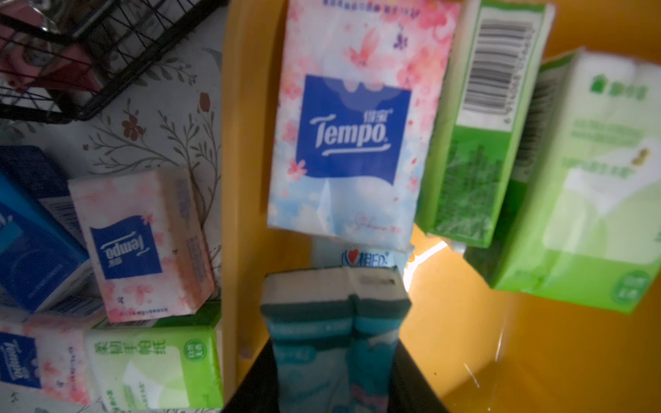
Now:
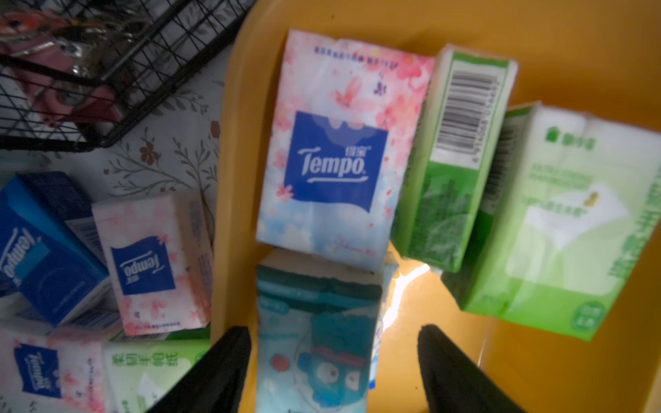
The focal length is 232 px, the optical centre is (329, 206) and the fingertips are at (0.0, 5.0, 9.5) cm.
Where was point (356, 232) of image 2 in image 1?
[378, 209]
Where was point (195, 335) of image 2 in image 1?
[184, 322]
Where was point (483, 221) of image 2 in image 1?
[514, 190]
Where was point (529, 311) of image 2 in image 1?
[566, 285]
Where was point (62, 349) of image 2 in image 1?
[40, 337]
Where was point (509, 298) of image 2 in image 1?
[544, 272]
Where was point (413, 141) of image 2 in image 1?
[440, 101]
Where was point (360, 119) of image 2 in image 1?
[380, 79]
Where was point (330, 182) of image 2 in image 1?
[348, 153]
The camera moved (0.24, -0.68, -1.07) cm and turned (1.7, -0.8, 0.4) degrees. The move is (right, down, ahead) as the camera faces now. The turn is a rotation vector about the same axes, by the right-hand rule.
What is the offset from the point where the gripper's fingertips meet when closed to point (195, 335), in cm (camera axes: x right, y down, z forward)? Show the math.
In image 1: (184, 322)
Lens distortion: small
With the camera's turn undone = (184, 322) rotated by (-1.7, 0.8, -0.4) degrees = (187, 331)
Shift in x = 187 − 195 = -8 px, too small to triangulate
Depth by eye ≈ 13.8 cm
Right of the camera ≈ -8.0 cm
Down from the camera ≈ 7.2 cm
From the fingertips = (right, down, depth) − fingertips = (-8.0, 7.2, 13.8) − (0.0, 5.0, 9.5) = (-8.0, 2.2, 4.3) cm
Is that point where the fingertips would close? no
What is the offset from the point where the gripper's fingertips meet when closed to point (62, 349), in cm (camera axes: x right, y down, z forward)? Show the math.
In image 1: (40, 337)
Lens distortion: small
With the camera's turn undone = (40, 337) rotated by (-1.7, 0.8, -0.4) degrees = (44, 346)
Shift in x = 44 − 62 = -18 px
Pixels from centre = 44 − 329 = -285 px
Depth = (focal length × move right − pixels from centre × move ahead) / shift = (232 × 0.24 − (-285) × (-1.07)) / (-18) = (55.68 − 304.95) / (-18) = -249.27 / (-18) = 13.8 cm
Right of the camera ≈ -16.0 cm
Down from the camera ≈ 8.0 cm
From the fingertips = (right, down, depth) − fingertips = (-16.0, 8.0, 13.8) − (0.0, 5.0, 9.5) = (-16.0, 3.0, 4.3) cm
Is that point where the fingertips would close? no
